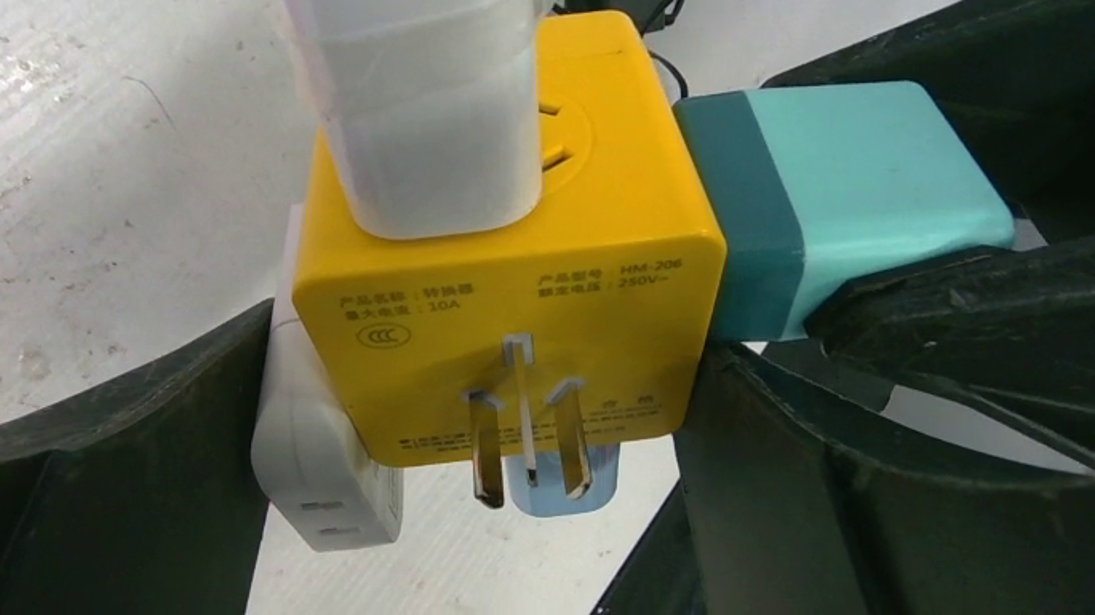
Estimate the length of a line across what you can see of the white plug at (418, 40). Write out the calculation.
Real span ≈ 2.6 cm
Edge pixels: (292, 46), (535, 36)
Apparent span = √((535 − 292)² + (46 − 36)²) = 243 px
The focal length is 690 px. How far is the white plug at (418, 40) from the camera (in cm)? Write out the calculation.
Depth = focal length × real span ÷ apparent span = 690 × 2.6 ÷ 243 = 7.4 cm
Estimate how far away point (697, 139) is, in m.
0.118
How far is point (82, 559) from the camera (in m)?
0.073
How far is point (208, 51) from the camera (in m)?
0.214
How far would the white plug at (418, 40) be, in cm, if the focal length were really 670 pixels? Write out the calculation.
Depth = focal length × real span ÷ apparent span = 670 × 2.6 ÷ 243 = 7.2 cm
